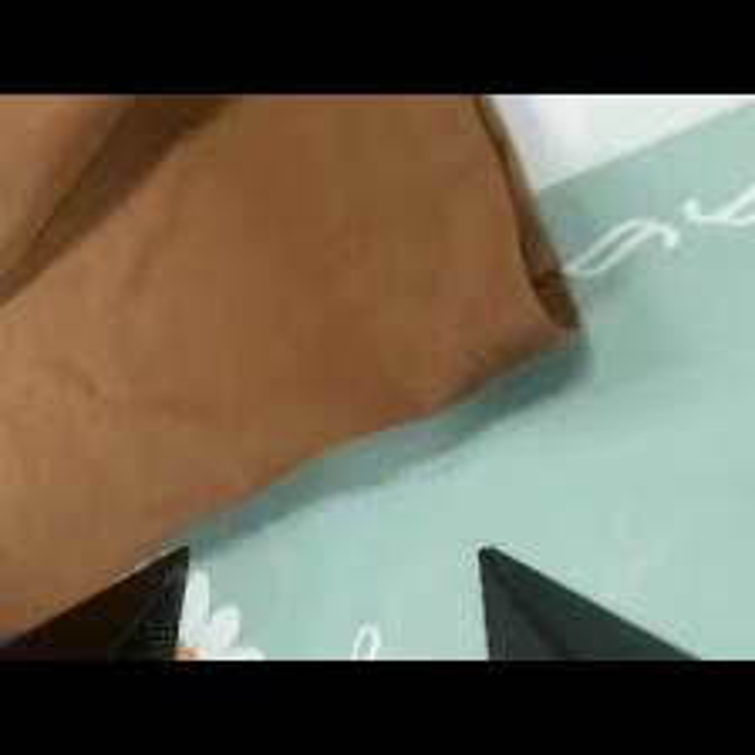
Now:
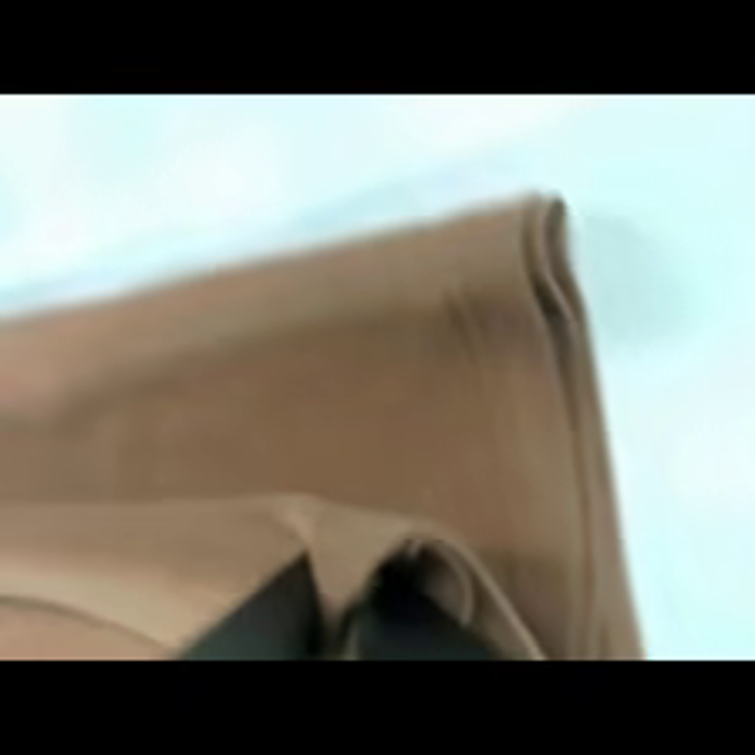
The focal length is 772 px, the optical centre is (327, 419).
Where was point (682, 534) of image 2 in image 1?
out of view
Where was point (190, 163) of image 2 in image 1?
out of view
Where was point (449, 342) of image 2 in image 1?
out of view
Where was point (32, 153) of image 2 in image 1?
out of view
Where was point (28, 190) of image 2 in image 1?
out of view
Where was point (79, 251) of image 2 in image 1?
out of view
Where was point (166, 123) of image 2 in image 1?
out of view
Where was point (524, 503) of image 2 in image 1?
out of view
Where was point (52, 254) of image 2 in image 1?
out of view
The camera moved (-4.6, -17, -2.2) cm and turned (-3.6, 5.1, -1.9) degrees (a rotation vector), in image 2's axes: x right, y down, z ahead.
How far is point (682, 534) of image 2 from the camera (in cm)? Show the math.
In image 1: out of view, so can't triangulate
Depth by eye ≈ 18.9 cm
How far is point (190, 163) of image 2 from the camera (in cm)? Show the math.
In image 1: out of view, so can't triangulate
Depth by eye ≈ 23.8 cm
